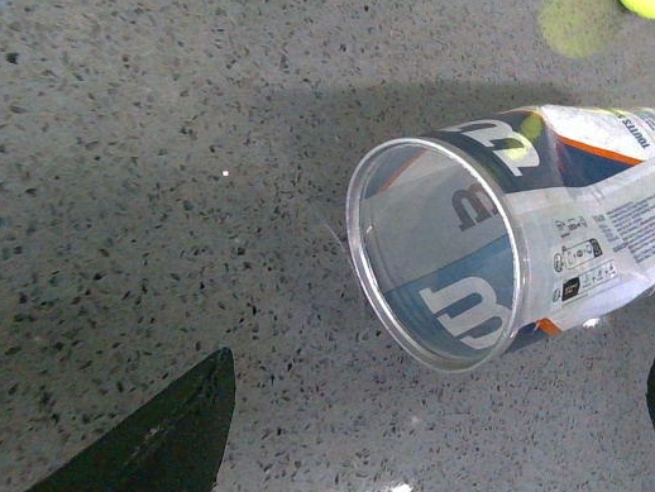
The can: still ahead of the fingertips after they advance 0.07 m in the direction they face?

no

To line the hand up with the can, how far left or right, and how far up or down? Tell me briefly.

Approximately 0.024 m right and 0.010 m up.

